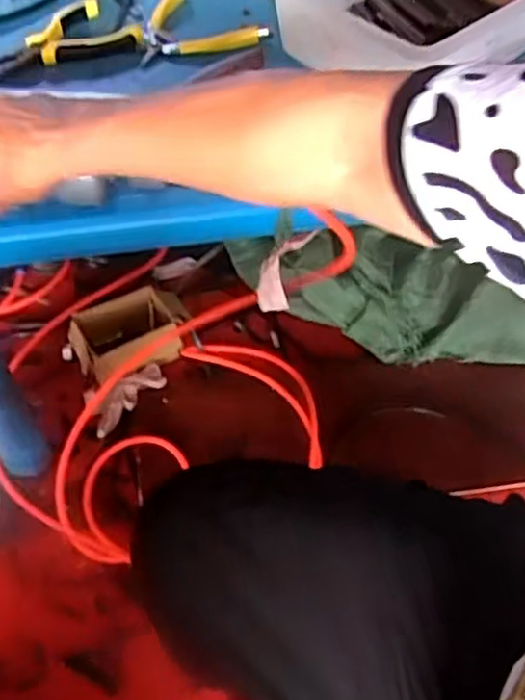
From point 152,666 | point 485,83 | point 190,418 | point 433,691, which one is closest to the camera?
point 485,83

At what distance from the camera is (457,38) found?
61.3 centimetres

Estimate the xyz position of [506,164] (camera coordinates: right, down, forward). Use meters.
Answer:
(0.097, -0.074, 0.285)

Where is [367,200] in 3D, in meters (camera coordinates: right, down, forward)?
(0.055, -0.078, 0.370)

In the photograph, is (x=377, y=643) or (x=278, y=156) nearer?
(x=278, y=156)

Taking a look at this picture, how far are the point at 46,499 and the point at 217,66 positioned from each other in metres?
0.58

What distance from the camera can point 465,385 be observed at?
1.03 m

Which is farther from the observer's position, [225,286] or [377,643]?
[225,286]

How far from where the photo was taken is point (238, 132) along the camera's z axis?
0.39 meters

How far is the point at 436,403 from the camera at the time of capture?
1.01m

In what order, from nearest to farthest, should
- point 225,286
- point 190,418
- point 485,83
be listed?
point 485,83, point 190,418, point 225,286

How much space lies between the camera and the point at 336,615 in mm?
436

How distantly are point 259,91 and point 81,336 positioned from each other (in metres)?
0.68

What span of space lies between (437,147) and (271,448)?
727 millimetres

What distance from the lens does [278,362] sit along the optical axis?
3.461 ft

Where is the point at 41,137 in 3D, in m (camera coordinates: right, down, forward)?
(-0.143, -0.138, 0.461)

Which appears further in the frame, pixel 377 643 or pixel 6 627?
pixel 6 627

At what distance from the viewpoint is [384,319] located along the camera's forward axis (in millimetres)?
1050

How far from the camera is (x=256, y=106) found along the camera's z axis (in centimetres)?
38.3

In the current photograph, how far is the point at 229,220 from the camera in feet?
1.85

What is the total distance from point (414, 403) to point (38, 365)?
56.5 cm

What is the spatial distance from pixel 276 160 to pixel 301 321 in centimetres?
73.4

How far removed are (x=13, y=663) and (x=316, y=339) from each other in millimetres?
598
